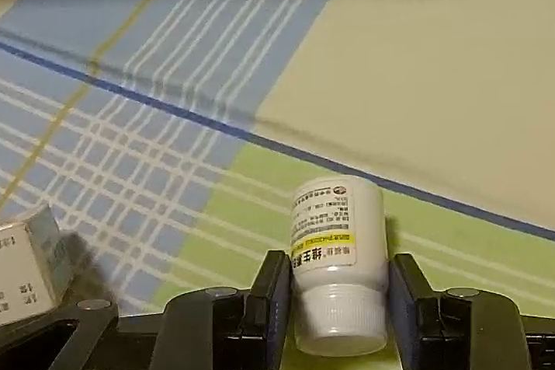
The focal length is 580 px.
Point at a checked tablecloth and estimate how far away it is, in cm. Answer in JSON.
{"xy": [496, 73], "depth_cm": 21.4}
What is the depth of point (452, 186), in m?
0.19
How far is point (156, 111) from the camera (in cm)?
21.0
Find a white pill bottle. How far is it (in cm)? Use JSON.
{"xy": [341, 265], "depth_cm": 13.1}
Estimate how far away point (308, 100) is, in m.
0.21
